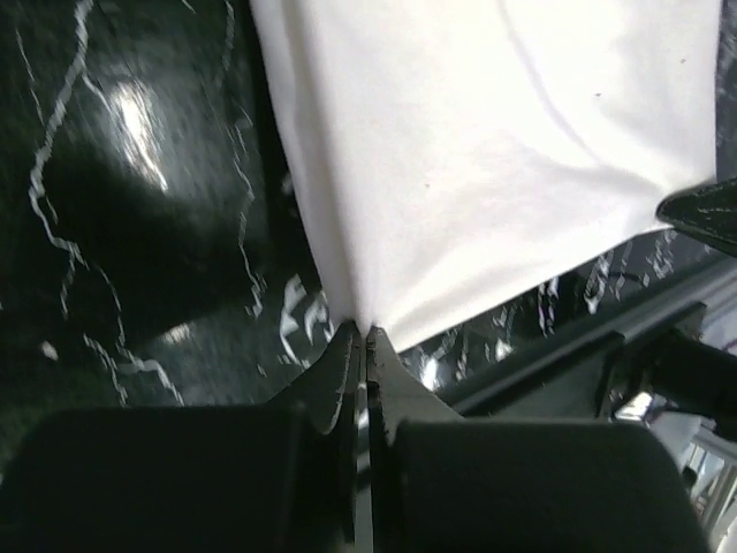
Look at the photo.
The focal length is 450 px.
Input: What's the depth to pixel 334,371? Tell me briefly.
Output: Seen from the camera, pixel 334,371 lies at a depth of 101 millimetres.
Input: What's the depth to pixel 674,336? Tell me briefly.
Output: Seen from the camera, pixel 674,336 lies at a depth of 419 millimetres.
Input: What's the depth to pixel 243,230? Tell me briefly.
Output: Seen from the camera, pixel 243,230 lies at a depth of 150 millimetres.
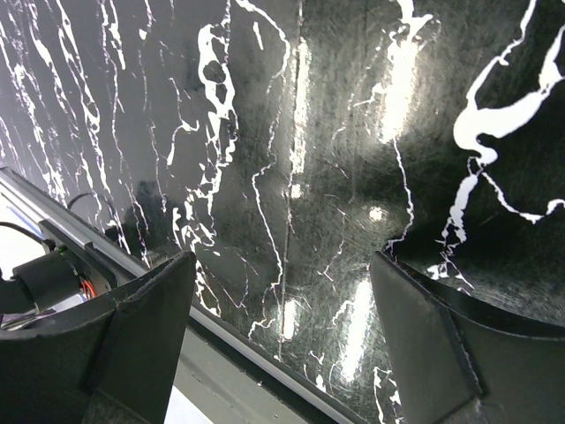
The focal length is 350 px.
Input: What's the depth to pixel 198,60? Tell me briefly.
Output: Seen from the camera, pixel 198,60 lies at a depth of 179 millimetres.
Input: What's the depth to pixel 127,116? Tell me briefly.
Output: Seen from the camera, pixel 127,116 lies at a depth of 244 millimetres.
Input: What's the depth to pixel 539,196? Tell me briefly.
Output: Seen from the camera, pixel 539,196 lies at a depth of 107 millimetres.
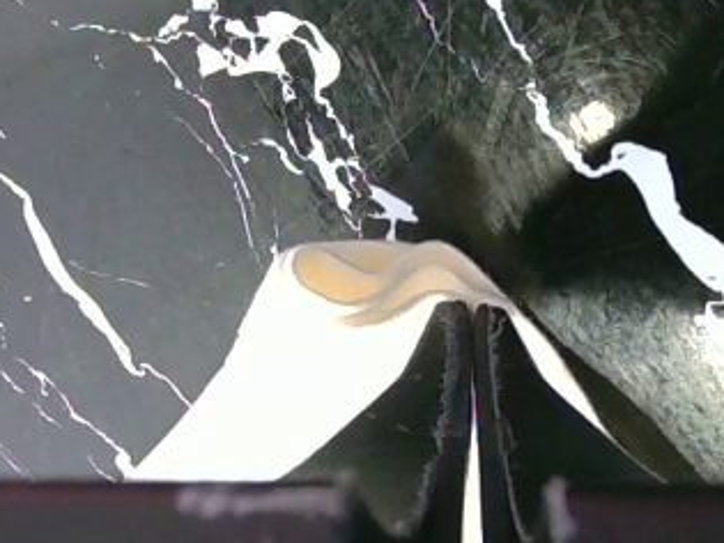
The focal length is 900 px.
Input: What's the depth to pixel 33,461? Tell me briefly.
Output: Seen from the camera, pixel 33,461 lies at a depth of 277 millimetres.
Input: What's the depth to pixel 465,21? Tell me briefly.
Output: Seen from the camera, pixel 465,21 lies at a depth of 136 millimetres.
Input: What's the depth to pixel 550,482? Tell me briefly.
Output: Seen from the camera, pixel 550,482 lies at a depth of 78 millimetres.
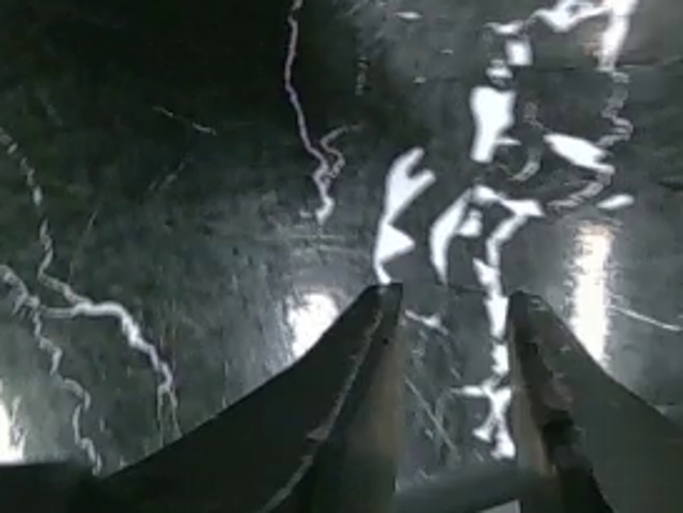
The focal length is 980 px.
Input: What's the depth to pixel 336,38? Tell me briefly.
Output: Seen from the camera, pixel 336,38 lies at a depth of 150 millimetres.
Input: What's the depth to pixel 446,53? Tell me briefly.
Output: Seen from the camera, pixel 446,53 lies at a depth of 157 millimetres.
Input: What's the depth to pixel 384,106? Tell me briefly.
Output: Seen from the camera, pixel 384,106 lies at a depth of 159 millimetres.
